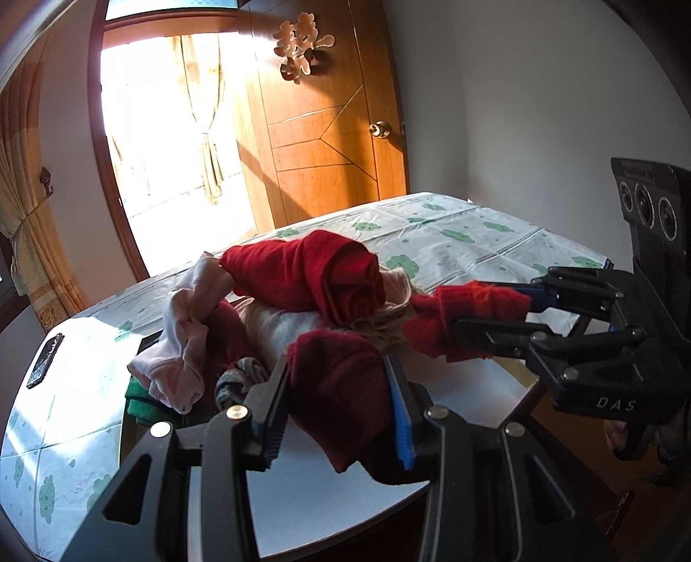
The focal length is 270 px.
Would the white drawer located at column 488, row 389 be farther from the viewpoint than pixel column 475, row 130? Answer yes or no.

no

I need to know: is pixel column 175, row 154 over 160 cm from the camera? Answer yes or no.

yes

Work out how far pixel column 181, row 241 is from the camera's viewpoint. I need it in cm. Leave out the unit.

234.0

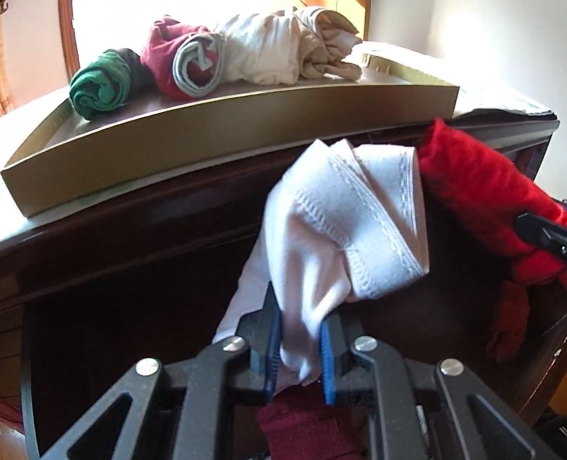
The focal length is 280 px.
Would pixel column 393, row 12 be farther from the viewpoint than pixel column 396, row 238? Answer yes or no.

yes

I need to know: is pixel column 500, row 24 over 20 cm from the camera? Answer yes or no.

yes

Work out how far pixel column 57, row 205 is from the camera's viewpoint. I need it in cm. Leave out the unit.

9.8

